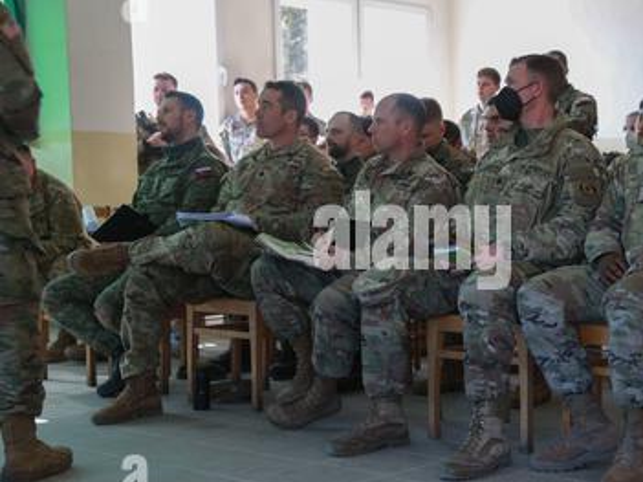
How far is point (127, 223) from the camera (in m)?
4.48
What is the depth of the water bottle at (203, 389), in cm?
438.3
